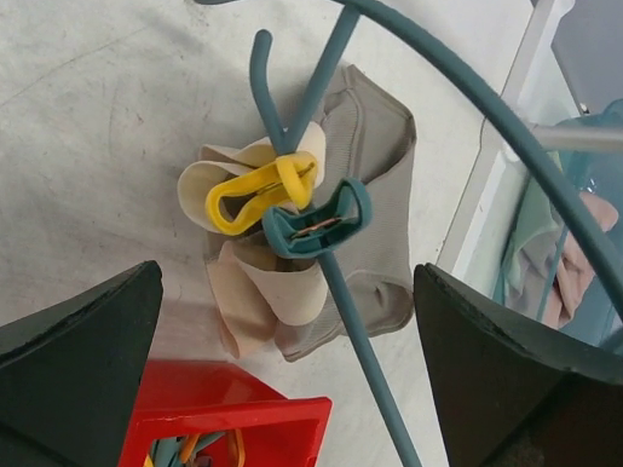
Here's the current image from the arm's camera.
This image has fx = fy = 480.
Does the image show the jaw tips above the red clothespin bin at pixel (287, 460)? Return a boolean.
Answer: True
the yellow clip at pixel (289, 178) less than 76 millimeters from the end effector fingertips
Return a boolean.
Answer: True
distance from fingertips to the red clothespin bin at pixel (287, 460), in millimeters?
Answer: 159
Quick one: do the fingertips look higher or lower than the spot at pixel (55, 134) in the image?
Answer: Lower
